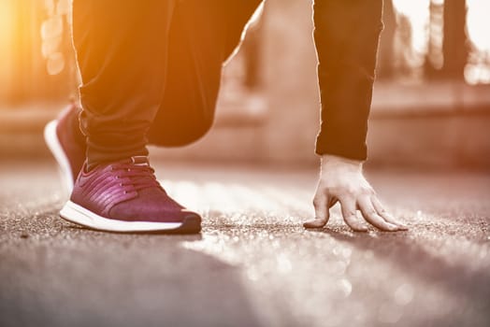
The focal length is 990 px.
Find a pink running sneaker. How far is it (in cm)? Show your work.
Location: (127, 201)
Endpoints: (73, 190), (200, 218)
Size in the image = √((200 − 73)² + (218 − 190)²) = 130 px
Physical size ≈ 22.5 cm
Depth = focal length × physical size ÷ size in the image = 990 × 22.5 ÷ 130 = 171.3 cm
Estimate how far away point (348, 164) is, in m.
1.757
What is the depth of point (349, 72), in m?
1.773
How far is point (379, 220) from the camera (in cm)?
170.5
